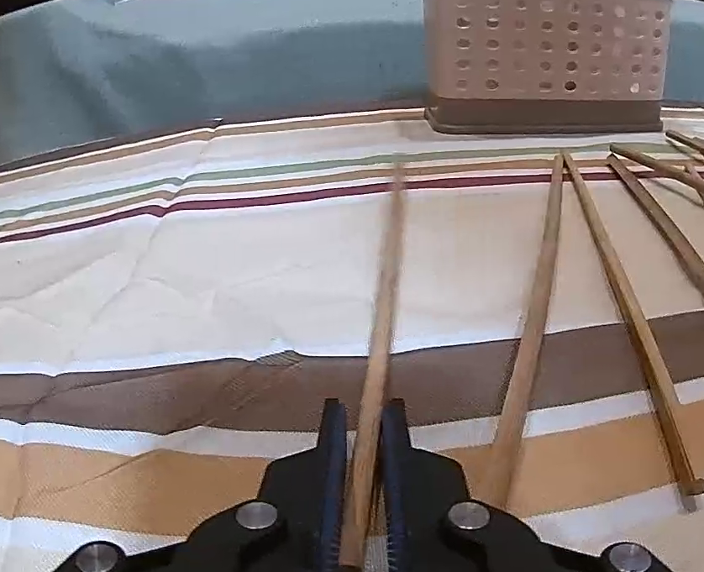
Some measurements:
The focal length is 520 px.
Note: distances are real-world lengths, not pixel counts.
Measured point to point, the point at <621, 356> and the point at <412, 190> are 14.6 cm apart.
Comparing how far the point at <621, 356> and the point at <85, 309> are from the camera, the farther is the point at <85, 309>.
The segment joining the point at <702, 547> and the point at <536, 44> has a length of 31.1 cm.
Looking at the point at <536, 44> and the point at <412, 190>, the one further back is the point at <536, 44>.
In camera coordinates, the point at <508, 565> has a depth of 6.7 cm.
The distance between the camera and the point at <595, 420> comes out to 12.7 cm.
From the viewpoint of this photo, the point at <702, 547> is 8.9 cm away.
